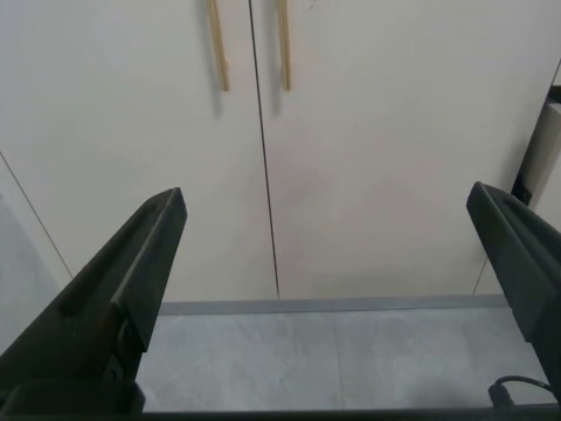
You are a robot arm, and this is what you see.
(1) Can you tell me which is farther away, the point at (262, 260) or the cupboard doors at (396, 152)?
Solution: the point at (262, 260)
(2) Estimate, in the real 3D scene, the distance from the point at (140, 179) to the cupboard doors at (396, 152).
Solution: around 41 cm
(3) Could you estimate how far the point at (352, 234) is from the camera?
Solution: around 69 cm
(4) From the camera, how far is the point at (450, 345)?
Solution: around 80 cm
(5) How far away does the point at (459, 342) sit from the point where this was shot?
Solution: around 81 cm
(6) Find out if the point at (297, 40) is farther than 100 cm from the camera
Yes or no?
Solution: no
